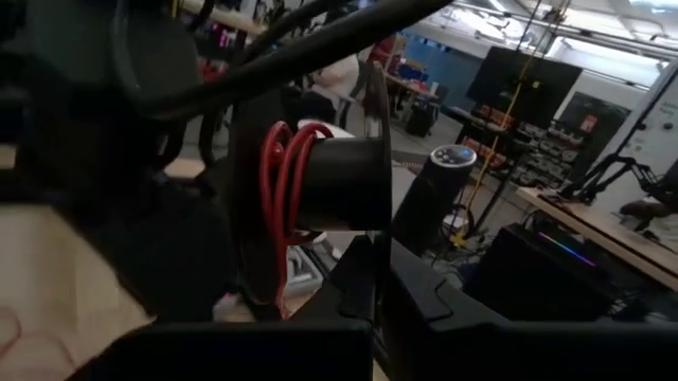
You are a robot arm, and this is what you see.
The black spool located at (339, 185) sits 0.11 m from the camera.
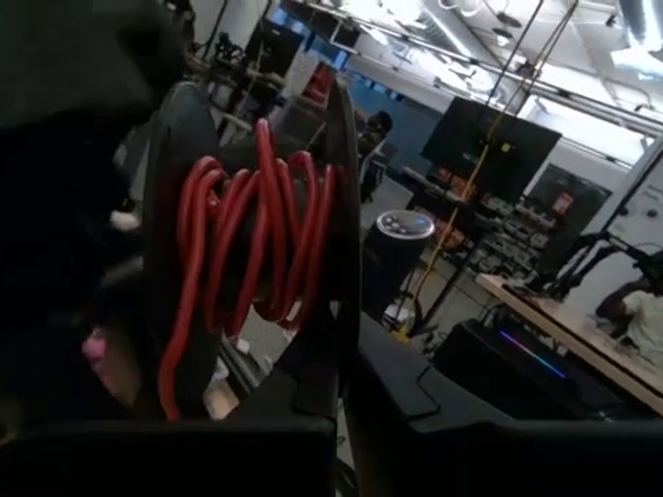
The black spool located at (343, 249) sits 0.11 m from the camera.
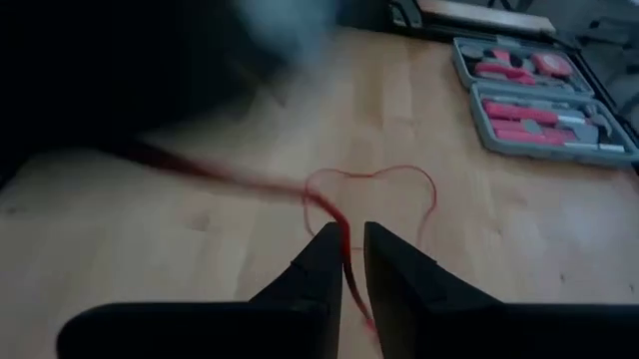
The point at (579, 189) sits 0.39 m from the camera.
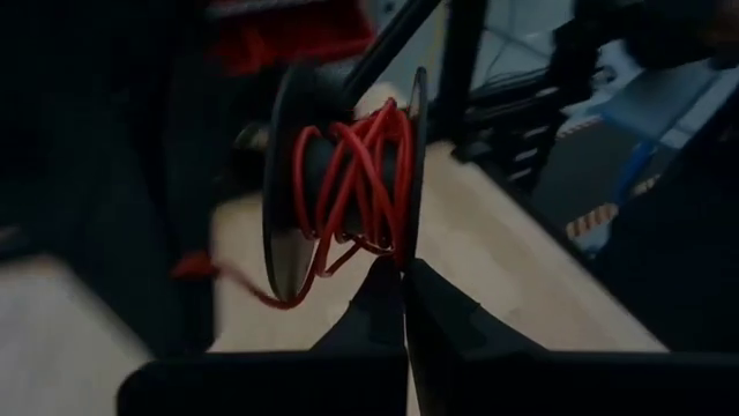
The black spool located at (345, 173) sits 0.11 m from the camera.
